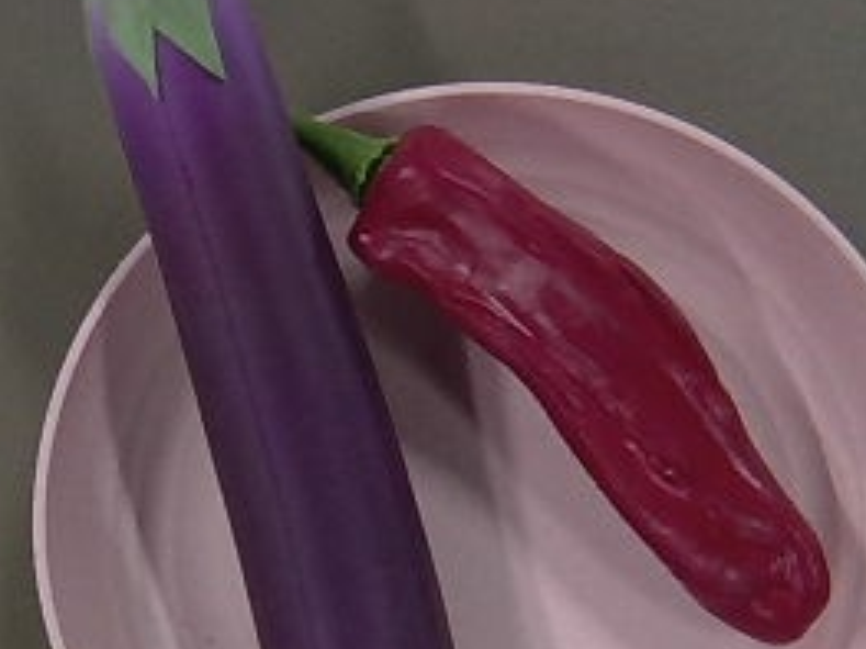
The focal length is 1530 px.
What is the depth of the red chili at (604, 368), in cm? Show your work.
Real span ≈ 13.9 cm
Endpoints: (378, 139), (827, 594)
Apparent span = √((827 − 378)² + (594 − 139)²) = 639 px
Depth = focal length × real span ÷ apparent span = 1530 × 13.9 ÷ 639 = 33.3 cm
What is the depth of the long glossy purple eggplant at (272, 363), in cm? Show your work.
Real span ≈ 3.7 cm
Endpoints: (194, 385), (359, 339)
Apparent span = √((359 − 194)² + (385 − 339)²) = 171 px
Depth = focal length × real span ÷ apparent span = 1530 × 3.7 ÷ 171 = 33.1 cm
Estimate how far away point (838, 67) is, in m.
0.37
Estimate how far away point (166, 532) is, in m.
0.36
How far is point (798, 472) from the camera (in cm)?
34.8
